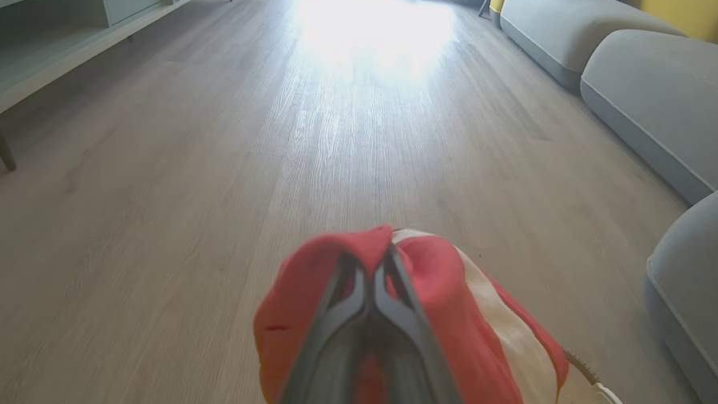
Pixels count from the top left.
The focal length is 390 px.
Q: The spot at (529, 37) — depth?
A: 2.094 metres
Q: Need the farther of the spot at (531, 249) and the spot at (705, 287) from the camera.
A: the spot at (531, 249)
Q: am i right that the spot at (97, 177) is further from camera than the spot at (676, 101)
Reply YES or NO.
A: NO
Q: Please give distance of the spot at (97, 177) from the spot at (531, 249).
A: 1.029 metres
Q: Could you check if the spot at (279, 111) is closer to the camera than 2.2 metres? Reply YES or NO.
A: YES
